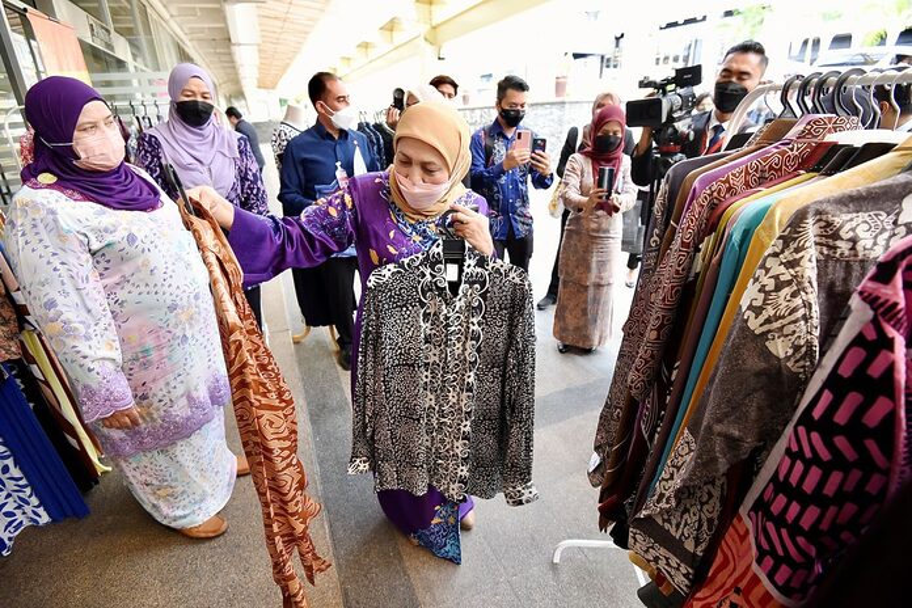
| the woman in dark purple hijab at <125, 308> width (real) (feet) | 2.1 |
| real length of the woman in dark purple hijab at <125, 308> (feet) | 5.8 |
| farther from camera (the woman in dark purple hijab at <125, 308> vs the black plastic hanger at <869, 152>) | woman in dark purple hijab |
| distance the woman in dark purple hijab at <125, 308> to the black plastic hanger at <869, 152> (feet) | 7.8 |
